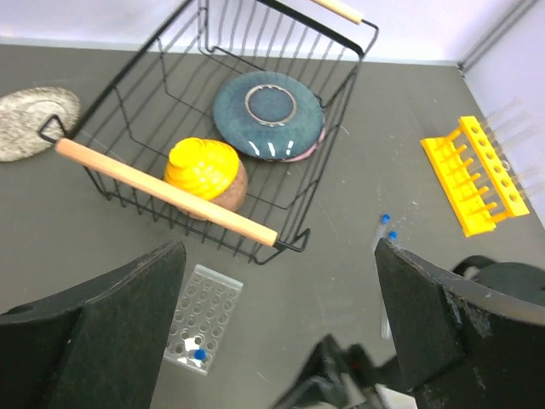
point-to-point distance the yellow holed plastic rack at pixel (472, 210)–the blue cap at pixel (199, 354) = 23.9 inches.
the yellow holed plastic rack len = 8.5 inches.
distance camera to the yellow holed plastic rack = 27.6 inches.
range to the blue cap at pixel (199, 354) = 17.7 inches.
